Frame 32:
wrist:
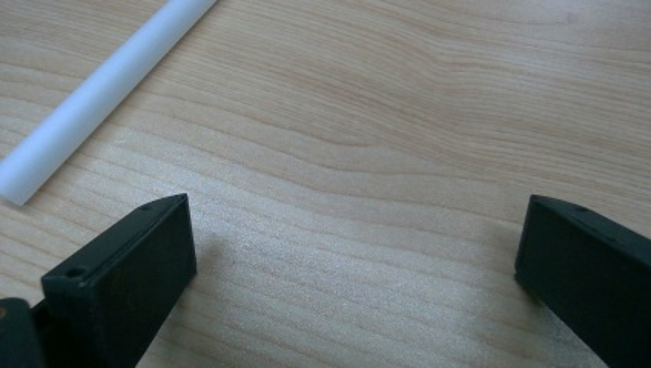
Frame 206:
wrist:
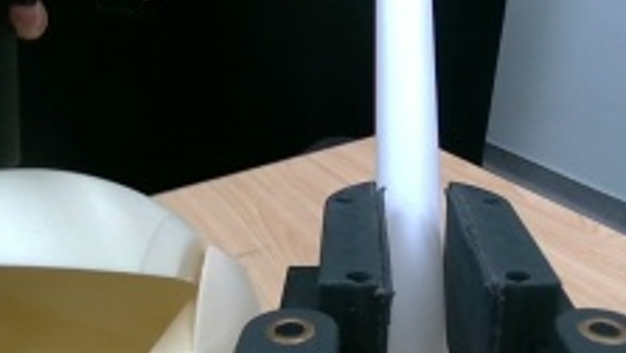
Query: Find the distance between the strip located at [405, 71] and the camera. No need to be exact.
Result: about 11 centimetres
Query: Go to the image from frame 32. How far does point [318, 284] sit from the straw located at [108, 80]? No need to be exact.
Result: about 10 centimetres
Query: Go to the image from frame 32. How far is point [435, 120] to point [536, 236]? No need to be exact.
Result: about 5 centimetres
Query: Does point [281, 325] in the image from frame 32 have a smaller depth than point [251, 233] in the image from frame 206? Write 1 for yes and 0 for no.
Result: 1
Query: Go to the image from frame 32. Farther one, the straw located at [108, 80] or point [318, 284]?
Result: the straw located at [108, 80]
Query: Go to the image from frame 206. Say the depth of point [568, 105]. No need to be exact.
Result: about 165 centimetres
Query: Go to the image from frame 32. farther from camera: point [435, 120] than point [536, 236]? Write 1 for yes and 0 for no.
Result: 1
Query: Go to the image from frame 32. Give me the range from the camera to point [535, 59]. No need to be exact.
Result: about 13 centimetres
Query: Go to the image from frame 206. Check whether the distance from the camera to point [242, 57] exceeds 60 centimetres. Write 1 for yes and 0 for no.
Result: 1
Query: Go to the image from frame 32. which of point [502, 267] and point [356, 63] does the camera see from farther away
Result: point [356, 63]
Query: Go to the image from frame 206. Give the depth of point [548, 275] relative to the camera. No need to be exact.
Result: about 7 centimetres
